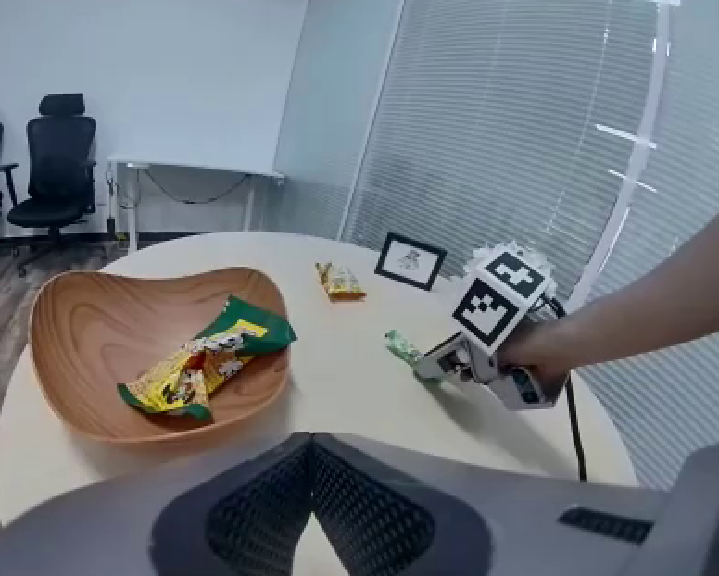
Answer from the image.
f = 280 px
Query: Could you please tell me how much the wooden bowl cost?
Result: Sorry, I can't tell its price from the photo.
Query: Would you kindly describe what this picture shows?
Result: A person uses a hand-held gripper with black-and-white markers at a small green packet on a round white table, which also holds a wooden bowl of colourful packets, another packet and a framed picture.
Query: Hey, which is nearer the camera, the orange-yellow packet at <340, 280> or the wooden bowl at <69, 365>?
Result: wooden bowl
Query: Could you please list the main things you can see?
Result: Wooden bowl, snack packets, picture frame, gripper, tables, office chair.
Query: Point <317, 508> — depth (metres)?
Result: 0.091
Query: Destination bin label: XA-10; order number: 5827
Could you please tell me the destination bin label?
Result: It's XA-10.
